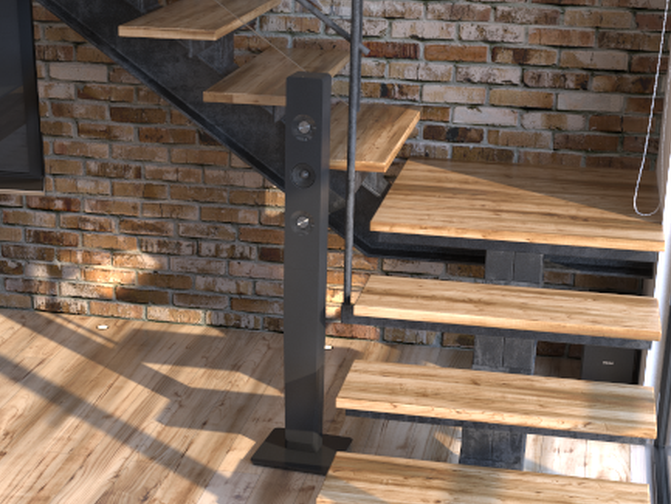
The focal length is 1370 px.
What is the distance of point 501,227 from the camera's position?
13.8 feet

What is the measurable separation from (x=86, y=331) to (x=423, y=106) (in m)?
1.58

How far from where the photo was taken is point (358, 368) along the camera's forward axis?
4075 millimetres

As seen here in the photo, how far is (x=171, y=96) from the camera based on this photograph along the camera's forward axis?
184 inches

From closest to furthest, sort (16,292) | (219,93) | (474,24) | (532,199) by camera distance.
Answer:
(219,93), (532,199), (474,24), (16,292)

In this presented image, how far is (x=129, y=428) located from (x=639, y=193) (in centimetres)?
187

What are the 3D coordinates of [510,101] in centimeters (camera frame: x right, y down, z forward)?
(62, -53, 497)

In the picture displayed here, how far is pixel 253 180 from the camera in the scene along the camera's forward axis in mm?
5230

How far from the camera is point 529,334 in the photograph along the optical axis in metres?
4.06

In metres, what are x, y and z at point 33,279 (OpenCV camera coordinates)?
(-1.22, 0.11, 5.52)

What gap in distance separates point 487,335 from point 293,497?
29.6 inches

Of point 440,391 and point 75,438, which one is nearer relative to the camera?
point 440,391

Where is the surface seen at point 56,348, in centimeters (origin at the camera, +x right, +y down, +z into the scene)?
(-106, 37, 518)

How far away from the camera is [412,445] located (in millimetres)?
4433

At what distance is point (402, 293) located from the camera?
4.17 meters

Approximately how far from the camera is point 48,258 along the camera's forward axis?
5.48 meters

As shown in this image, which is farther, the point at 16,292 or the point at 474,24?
the point at 16,292

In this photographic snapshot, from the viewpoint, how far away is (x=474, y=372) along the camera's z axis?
4.07m

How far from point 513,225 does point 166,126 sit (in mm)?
1595

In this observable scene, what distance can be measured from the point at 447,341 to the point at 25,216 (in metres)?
1.74

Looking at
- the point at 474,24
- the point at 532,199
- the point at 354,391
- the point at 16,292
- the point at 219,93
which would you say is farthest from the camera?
the point at 16,292

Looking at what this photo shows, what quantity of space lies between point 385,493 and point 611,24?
1995 mm
